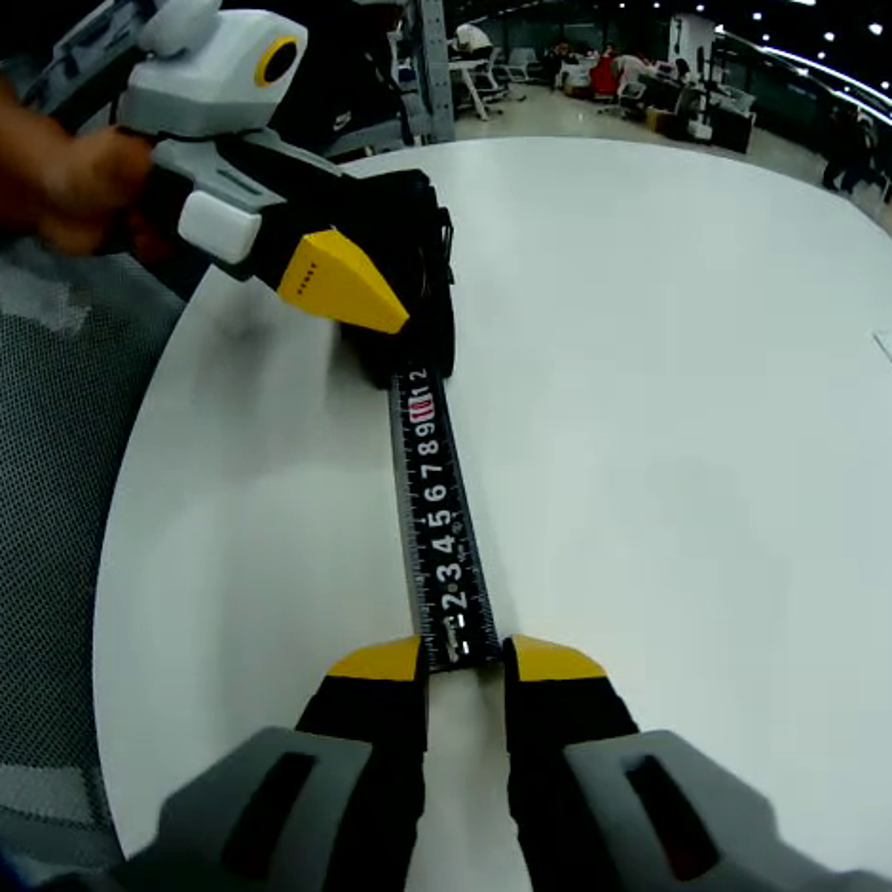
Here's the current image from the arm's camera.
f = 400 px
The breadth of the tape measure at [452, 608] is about 2.4 cm.
